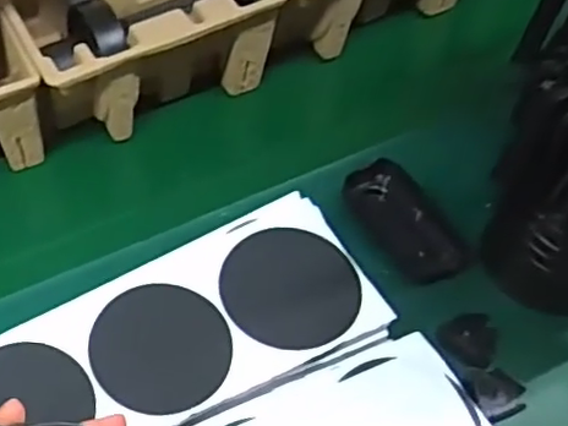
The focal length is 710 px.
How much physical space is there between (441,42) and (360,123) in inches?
4.41

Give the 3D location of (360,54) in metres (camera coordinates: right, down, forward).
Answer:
(0.069, -0.163, 0.805)

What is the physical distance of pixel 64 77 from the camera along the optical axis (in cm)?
56.0

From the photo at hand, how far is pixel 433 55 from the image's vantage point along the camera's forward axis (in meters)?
0.837

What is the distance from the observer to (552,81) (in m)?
0.510

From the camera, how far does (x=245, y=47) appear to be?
0.662 metres

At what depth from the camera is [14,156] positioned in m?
0.613

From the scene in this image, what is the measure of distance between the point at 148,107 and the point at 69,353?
307mm

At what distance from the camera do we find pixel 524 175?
52.4 cm

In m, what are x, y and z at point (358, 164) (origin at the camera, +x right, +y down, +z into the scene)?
(0.053, -0.038, 0.624)

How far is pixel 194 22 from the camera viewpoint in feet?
2.011

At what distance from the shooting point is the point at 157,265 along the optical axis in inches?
19.40

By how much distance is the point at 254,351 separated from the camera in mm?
482

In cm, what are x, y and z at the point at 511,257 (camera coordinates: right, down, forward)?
(15.6, 3.5, 57.3)
